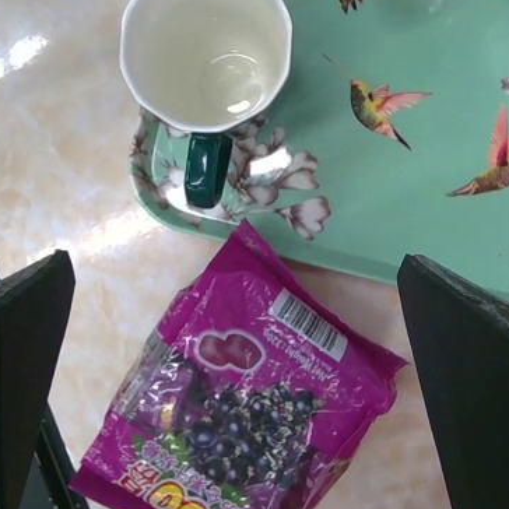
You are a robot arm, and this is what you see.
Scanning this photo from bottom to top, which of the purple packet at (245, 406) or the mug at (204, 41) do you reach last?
The mug
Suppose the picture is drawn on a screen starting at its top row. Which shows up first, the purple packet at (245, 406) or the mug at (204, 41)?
The mug
